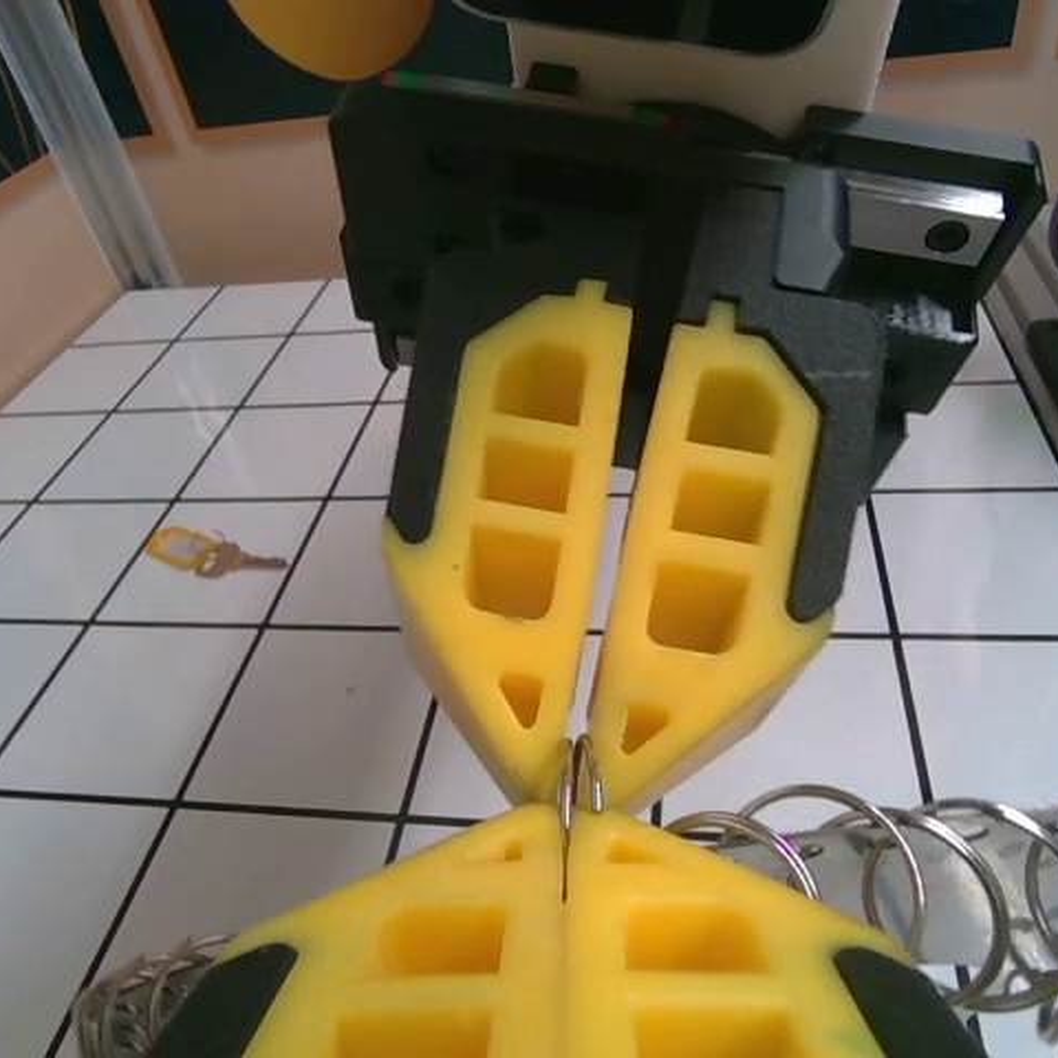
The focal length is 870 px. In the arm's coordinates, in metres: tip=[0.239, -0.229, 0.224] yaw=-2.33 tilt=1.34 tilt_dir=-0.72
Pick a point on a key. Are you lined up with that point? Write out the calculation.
Key: pixel (228, 556)
Spot straight below the gripper: below the picture
Gap right in the picture ≈ -0.214 m
Gap up in the picture ≈ 0.308 m
Picture right, in the arm's axes = (cos(yaw), sin(yaw)) = (cos(-2.33), sin(-2.33)) = (-0.688, -0.725)
Picture up, in the arm's axes = (-sin(yaw), cos(yaw)) = (0.725, -0.688)
Move = gap right × picture right + gap up × picture up = -0.214 × (-0.688, -0.725) + 0.308 × (0.725, -0.688) = (0.371, -0.057) m
New position = tip + move = (0.239, -0.229) + (0.371, -0.057) = (0.610, -0.286) m
Distance to move = √(0.371² + (-0.057)²) = 0.375 m
Lined up (within 0.02 m)? 0.375 ≥ 0.02, so no
